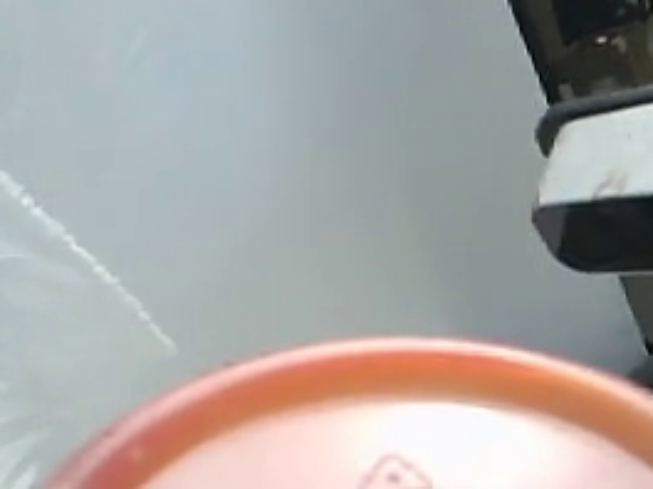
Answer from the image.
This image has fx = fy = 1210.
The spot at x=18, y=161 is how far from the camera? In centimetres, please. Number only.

62.8

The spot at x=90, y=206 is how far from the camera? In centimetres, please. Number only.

65.7

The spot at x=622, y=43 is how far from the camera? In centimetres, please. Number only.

418.8

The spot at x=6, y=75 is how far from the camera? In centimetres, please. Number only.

62.9

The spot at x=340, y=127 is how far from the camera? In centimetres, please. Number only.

79.1

